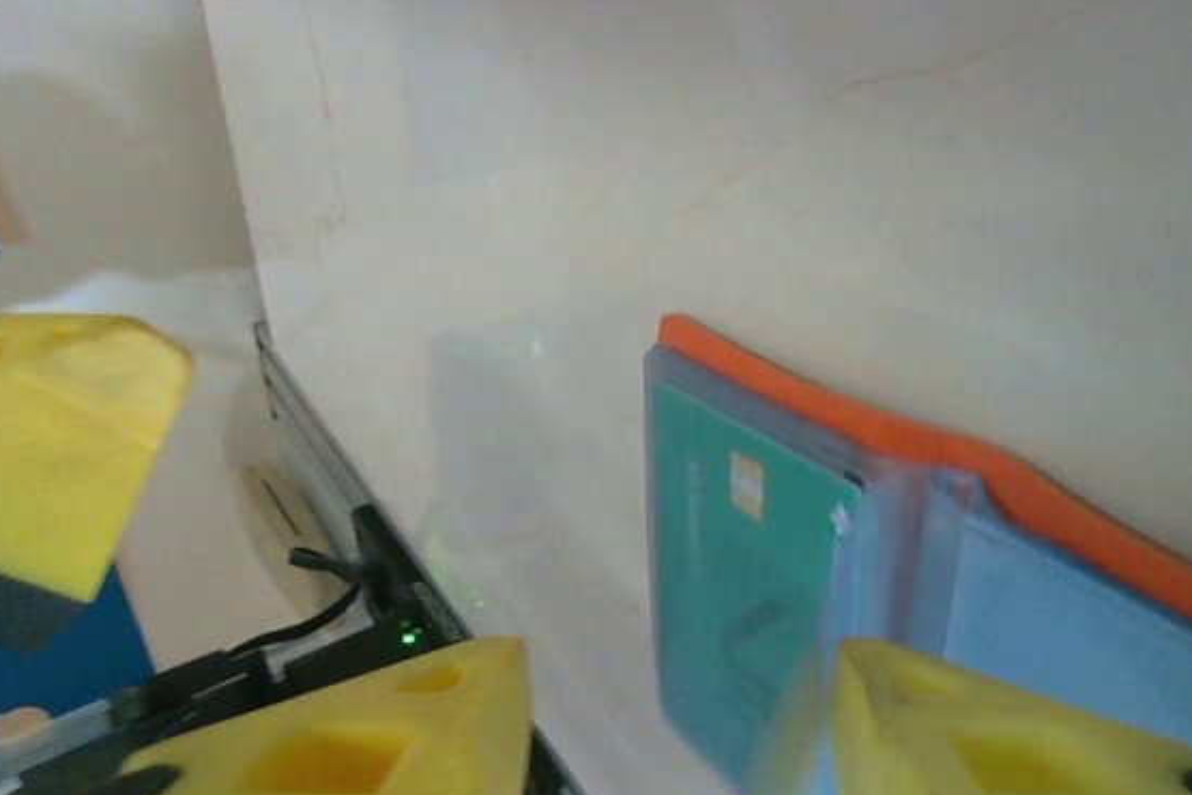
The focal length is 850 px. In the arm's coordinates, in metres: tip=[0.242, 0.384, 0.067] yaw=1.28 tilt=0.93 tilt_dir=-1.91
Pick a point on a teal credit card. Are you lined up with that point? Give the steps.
Teal credit card: at (750, 499)
Going straight down, the gripper lands at: (945, 533)
Error right in the picture ≈ -0.039 m
Error up in the picture ≈ -0.014 m, ignoring height (the point only appears above the landing spot because of the viewpoint)
Picture right, in the arm's axes = (cos(yaw), sin(yaw)) = (cos(1.28), sin(1.28)) = (0.287, 0.958)
Picture up, in the arm's axes = (-sin(yaw), cos(yaw)) = (-0.958, 0.287)
Move = error right × picture right + error up × picture up = -0.039 × (0.287, 0.958) + (-0.014) × (-0.958, 0.287) = (0.002, -0.041) m
Target = tip + move = (0.242, 0.384) + (0.002, -0.041) = (0.244, 0.343) m
Length of the move = √(0.002² + (-0.041)²) = 0.041 m
Lined up (within 0.02 m)? 0.041 ≥ 0.02, so no
